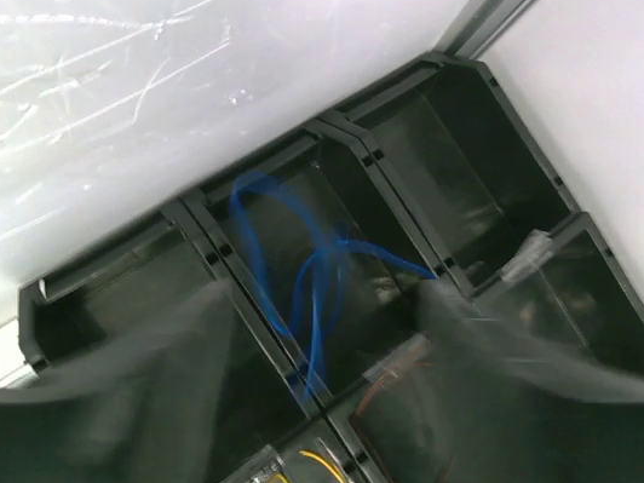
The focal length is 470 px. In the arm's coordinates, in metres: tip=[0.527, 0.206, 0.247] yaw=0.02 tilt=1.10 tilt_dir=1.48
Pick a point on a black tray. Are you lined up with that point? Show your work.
Black tray: at (461, 160)
Spot straight below the gripper: (274, 315)
Error right in the picture ≈ 0.172 m
Error up in the picture ≈ 0.142 m
Picture right, in the arm's axes = (cos(yaw), sin(yaw)) = (cos(0.02), sin(0.02)) = (1.000, 0.020)
Picture up, in the arm's axes = (-sin(yaw), cos(yaw)) = (-0.020, 1.000)
Move = error right × picture right + error up × picture up = 0.172 × (1.000, 0.020) + 0.142 × (-0.020, 1.000) = (0.169, 0.145) m
Goal = tip + move = (0.527, 0.206) + (0.169, 0.145) = (0.696, 0.351) m
Length of the move = √(0.169² + 0.145²) = 0.223 m
Lined up (within 0.02 m)? 0.223 ≥ 0.02, so no
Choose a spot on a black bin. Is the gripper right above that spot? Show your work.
Black bin: at (334, 179)
Spot straight below the gripper: (274, 315)
Error right in the picture ≈ 0.052 m
Error up in the picture ≈ 0.111 m
Picture right, in the arm's axes = (cos(yaw), sin(yaw)) = (cos(0.02), sin(0.02)) = (1.000, 0.020)
Picture up, in the arm's axes = (-sin(yaw), cos(yaw)) = (-0.020, 1.000)
Move = error right × picture right + error up × picture up = 0.052 × (1.000, 0.020) + 0.111 × (-0.020, 1.000) = (0.050, 0.112) m
Goal = tip + move = (0.527, 0.206) + (0.050, 0.112) = (0.577, 0.318) m
Length of the move = √(0.050² + 0.112²) = 0.123 m
Lined up (within 0.02 m)? 0.123 ≥ 0.02, so no
